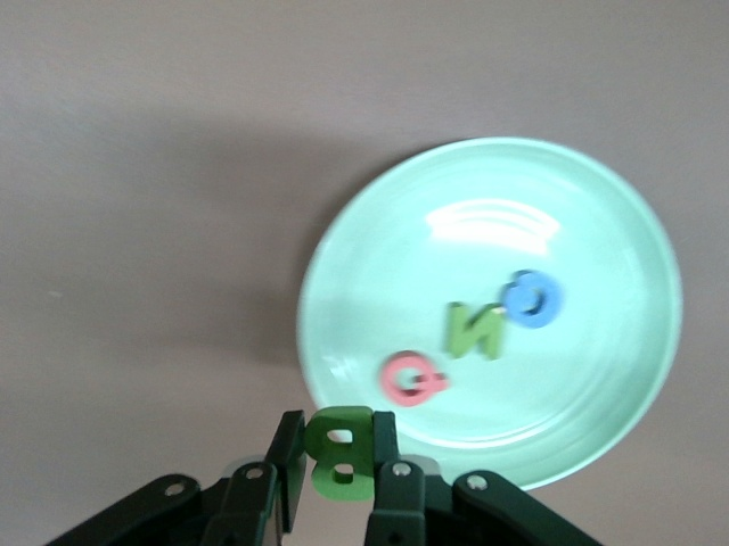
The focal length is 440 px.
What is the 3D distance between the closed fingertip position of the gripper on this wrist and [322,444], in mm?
14

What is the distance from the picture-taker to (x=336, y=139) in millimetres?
233

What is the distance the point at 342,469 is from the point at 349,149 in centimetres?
15.7

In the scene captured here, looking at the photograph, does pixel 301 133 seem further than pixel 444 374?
No

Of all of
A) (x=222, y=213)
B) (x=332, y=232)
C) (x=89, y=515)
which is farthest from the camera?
(x=89, y=515)

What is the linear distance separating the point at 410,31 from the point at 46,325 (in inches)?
10.25

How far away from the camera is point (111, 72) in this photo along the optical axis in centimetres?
22.5

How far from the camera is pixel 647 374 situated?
0.241 metres

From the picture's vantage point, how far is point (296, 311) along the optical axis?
252 millimetres

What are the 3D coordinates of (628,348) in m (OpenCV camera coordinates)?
(0.148, 0.042, 0.248)

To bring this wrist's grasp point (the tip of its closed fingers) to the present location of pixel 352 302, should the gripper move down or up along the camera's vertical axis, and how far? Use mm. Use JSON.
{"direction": "up", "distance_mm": 45}

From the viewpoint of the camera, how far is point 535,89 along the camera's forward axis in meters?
0.229

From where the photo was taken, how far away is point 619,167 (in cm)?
23.8

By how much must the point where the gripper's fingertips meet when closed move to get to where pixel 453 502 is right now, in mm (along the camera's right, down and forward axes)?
(32, -3, -55)

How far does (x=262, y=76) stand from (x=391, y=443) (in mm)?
190

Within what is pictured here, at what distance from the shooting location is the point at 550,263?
245mm

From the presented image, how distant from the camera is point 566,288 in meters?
0.248

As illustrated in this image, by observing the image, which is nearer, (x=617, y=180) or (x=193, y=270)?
(x=617, y=180)

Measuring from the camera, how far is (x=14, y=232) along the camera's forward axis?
24.1cm

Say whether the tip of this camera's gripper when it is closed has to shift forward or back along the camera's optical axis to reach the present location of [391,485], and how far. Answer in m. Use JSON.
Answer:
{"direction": "back", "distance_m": 0.054}

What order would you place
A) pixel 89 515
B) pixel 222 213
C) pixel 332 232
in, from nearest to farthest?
pixel 332 232 < pixel 222 213 < pixel 89 515

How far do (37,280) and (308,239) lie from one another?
15.6cm

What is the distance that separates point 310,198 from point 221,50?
8.7cm

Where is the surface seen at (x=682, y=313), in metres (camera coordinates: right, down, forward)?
(0.184, 0.023, 0.255)

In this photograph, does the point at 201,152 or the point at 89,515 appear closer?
the point at 201,152

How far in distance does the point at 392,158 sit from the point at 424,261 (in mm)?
58

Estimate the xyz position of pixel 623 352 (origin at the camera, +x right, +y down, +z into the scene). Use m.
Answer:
(0.146, 0.044, 0.249)
